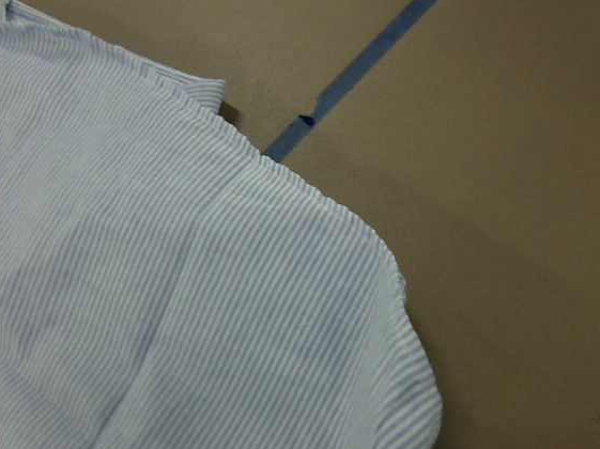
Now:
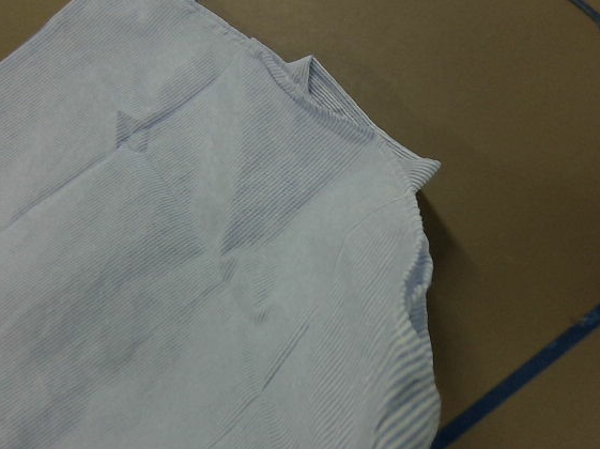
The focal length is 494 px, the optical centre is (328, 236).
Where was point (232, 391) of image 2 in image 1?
out of view
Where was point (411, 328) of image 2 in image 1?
moved
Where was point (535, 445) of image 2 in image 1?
out of view
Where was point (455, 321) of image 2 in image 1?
out of view
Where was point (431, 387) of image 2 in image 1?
moved
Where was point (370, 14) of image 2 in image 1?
out of view
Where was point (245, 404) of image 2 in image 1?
out of view
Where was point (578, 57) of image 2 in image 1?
out of view
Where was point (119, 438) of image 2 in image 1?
out of view
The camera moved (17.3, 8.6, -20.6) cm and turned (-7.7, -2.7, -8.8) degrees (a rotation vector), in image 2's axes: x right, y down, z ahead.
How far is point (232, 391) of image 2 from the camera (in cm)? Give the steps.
Same point in image 1: out of view, so can't triangulate
Estimated depth ~ 31.2 cm
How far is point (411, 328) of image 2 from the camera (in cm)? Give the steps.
Same point in image 1: it moved, so can't triangulate
Estimated depth ~ 18.9 cm
